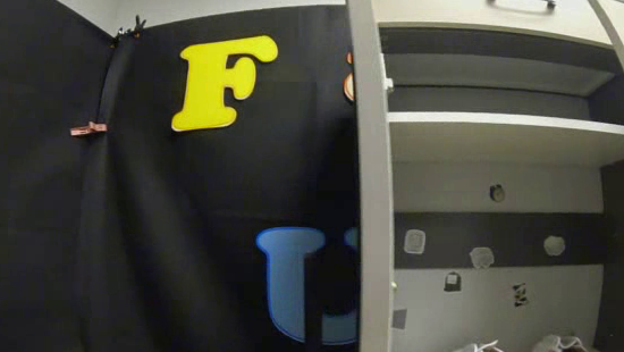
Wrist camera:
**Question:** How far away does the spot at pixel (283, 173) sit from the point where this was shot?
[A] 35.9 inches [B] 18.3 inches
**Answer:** A

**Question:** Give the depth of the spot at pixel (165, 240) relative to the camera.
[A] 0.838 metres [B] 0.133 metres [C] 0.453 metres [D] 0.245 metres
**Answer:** A

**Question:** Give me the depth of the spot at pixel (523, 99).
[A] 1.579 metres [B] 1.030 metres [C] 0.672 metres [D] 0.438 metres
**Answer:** C

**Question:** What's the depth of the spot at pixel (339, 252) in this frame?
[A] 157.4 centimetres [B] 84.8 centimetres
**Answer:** B

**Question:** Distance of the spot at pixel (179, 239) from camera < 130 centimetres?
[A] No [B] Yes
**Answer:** B

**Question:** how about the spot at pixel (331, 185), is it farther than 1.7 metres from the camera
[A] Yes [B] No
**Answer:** B

